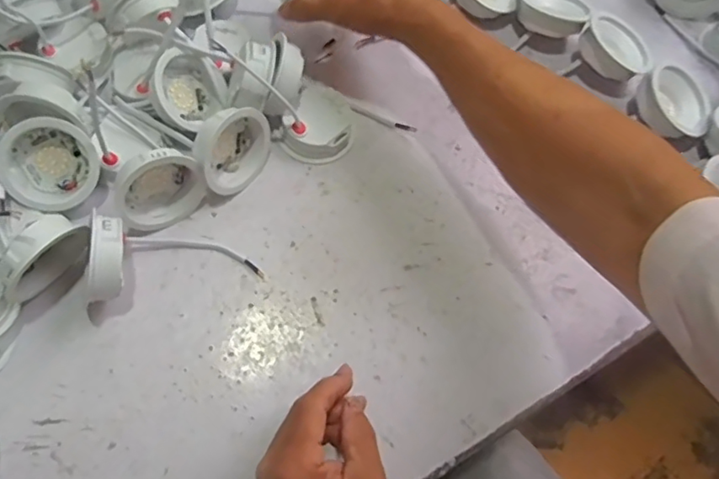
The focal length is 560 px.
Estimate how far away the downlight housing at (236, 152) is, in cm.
46.2
